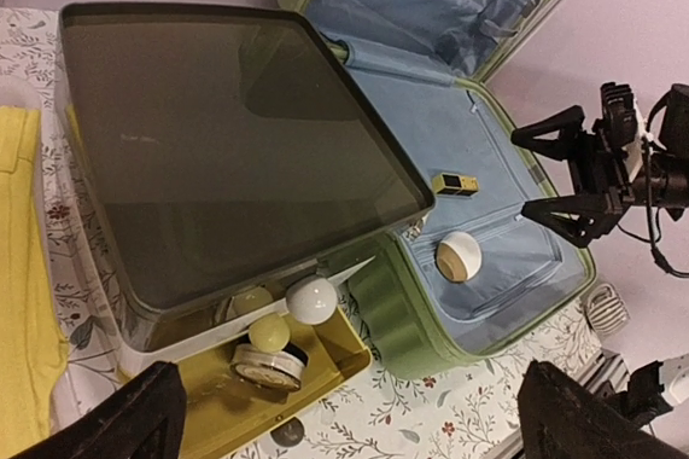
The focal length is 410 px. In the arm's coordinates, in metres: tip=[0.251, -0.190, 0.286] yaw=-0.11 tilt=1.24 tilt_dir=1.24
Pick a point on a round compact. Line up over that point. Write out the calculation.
Round compact: at (278, 371)
Where the gripper would land: (252, 421)
Offset right in the image ≈ 0.062 m
Offset up in the image ≈ 0.063 m
Image right, in the arm's axes = (cos(yaw), sin(yaw)) = (cos(-0.11), sin(-0.11)) = (0.994, -0.110)
Image up, in the arm's axes = (-sin(yaw), cos(yaw)) = (0.110, 0.994)
Move = offset right * image right + offset up * image up = 0.062 * (0.994, -0.110) + 0.063 * (0.110, 0.994) = (0.069, 0.056) m
Target = tip + move = (0.251, -0.190) + (0.069, 0.056) = (0.320, -0.134) m
Length of the move = sqrt(0.069^2 + 0.056^2) = 0.089 m
Lined up already (within 0.02 m)? 0.089 >= 0.02, so no
